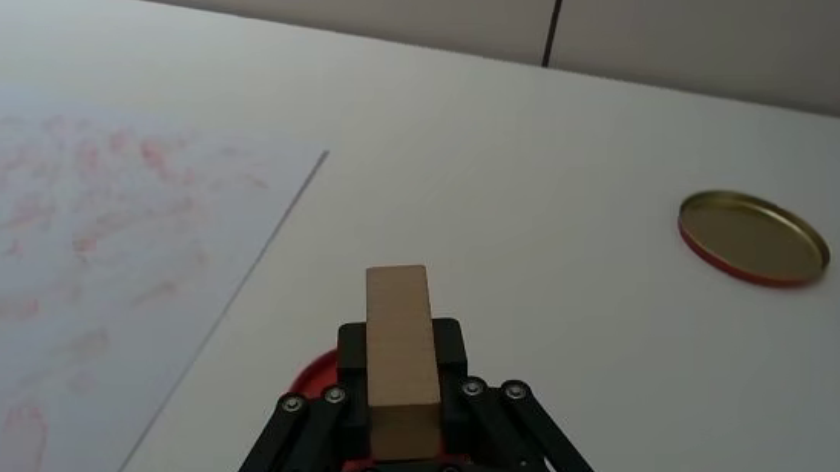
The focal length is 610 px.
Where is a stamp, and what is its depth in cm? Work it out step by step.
Location: (403, 351)
Opposite edges: (365, 364), (435, 361)
Apparent span = √((435 − 365)² + (364 − 361)²) = 70 px
True span ≈ 1.7 cm
Depth = focal length × true span ÷ apparent span = 610 × 1.7 ÷ 70 = 14.8 cm
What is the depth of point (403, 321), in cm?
15.7
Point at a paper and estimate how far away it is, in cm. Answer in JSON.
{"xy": [63, 262], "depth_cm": 25.4}
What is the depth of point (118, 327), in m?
0.230
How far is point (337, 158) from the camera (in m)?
0.330
